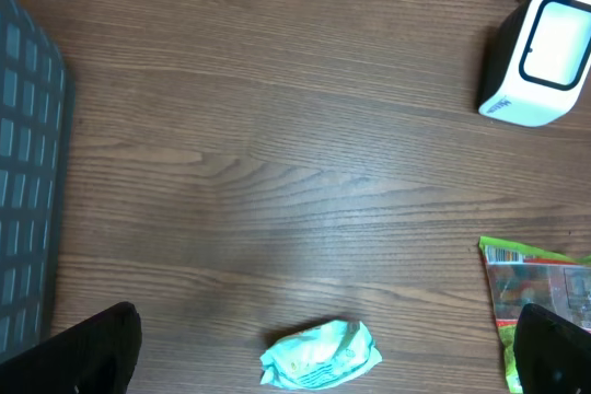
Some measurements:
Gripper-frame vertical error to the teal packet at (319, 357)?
down: 22.1 centimetres
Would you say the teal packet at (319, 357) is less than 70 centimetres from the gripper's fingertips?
yes
